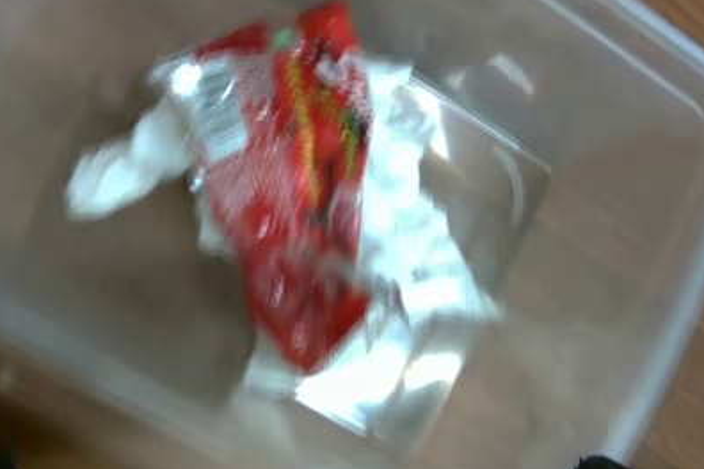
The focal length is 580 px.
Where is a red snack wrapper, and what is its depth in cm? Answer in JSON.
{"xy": [269, 93], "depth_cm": 20.8}
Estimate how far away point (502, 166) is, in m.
0.28
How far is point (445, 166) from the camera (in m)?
0.28
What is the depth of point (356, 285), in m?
0.22
